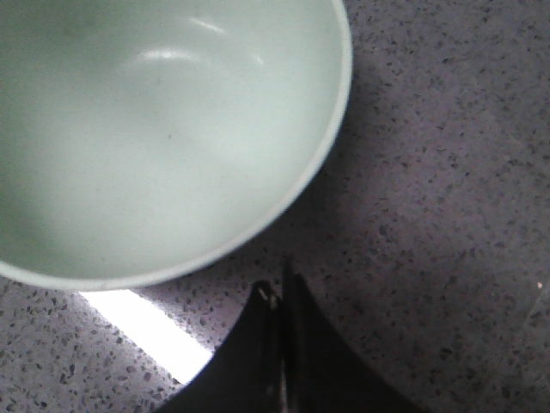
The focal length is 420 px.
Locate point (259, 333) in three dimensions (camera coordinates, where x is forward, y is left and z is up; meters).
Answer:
(0.085, 0.003, -0.027)

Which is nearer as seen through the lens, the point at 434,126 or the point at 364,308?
the point at 364,308

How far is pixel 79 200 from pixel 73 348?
2.10 inches

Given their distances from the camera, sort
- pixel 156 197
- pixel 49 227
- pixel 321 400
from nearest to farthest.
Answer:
1. pixel 321 400
2. pixel 49 227
3. pixel 156 197

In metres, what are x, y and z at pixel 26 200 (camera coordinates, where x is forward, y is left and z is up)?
(0.145, 0.084, -0.001)

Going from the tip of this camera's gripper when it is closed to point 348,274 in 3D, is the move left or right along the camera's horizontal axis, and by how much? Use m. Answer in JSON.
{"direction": "right", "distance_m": 0.025}

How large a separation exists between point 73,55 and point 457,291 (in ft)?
0.567

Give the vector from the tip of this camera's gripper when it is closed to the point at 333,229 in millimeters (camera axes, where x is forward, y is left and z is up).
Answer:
(46, -21, 19)

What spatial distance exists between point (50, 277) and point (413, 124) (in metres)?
0.142

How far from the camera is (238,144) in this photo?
172 mm

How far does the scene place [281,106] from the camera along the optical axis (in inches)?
6.48

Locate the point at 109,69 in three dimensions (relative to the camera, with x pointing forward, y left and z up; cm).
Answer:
(18.1, 6.9, 5.4)

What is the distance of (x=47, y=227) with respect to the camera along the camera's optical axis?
14.4 centimetres

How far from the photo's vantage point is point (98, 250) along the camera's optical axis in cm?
14.4

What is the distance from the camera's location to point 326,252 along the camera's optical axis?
0.160m

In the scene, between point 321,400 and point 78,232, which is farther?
point 78,232

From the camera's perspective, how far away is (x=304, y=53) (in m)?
0.146

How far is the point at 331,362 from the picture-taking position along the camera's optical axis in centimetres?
7.4

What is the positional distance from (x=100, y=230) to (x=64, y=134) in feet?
0.145

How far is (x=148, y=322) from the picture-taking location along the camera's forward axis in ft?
0.507

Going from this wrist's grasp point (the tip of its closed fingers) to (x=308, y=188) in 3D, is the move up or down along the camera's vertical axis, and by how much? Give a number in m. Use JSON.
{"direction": "up", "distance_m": 0.035}

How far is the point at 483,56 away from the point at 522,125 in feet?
0.114

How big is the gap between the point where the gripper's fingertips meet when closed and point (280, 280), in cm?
4.1

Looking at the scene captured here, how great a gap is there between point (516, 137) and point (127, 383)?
0.174 meters

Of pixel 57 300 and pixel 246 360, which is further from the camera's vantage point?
pixel 57 300

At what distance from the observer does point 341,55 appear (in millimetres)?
117

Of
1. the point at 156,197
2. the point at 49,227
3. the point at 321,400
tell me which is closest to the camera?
the point at 321,400
